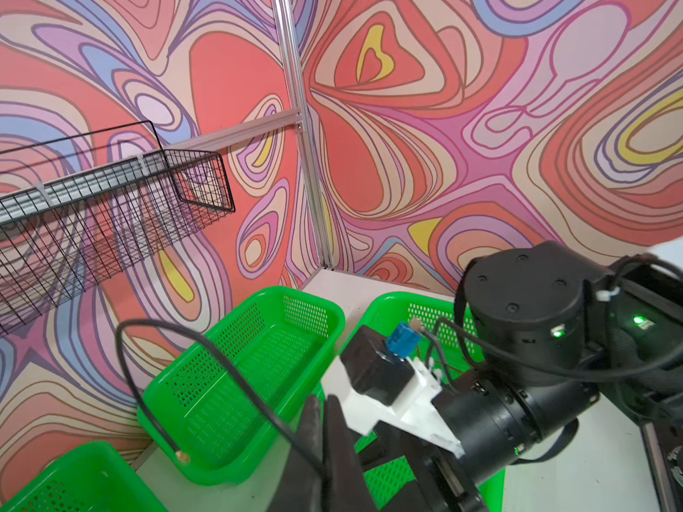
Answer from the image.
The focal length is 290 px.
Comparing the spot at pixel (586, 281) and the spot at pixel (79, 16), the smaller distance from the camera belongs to the spot at pixel (586, 281).
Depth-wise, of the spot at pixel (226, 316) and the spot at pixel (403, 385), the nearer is the spot at pixel (403, 385).
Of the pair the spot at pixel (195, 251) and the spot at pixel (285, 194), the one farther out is the spot at pixel (285, 194).
